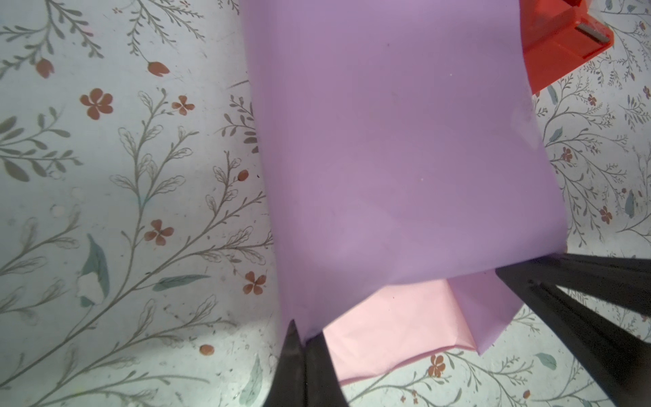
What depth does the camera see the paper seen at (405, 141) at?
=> 93 millimeters
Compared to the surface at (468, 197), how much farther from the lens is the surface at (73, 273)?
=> 25 millimeters
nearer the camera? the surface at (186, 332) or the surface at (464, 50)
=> The surface at (464, 50)
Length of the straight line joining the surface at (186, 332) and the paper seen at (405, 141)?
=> 148 millimeters
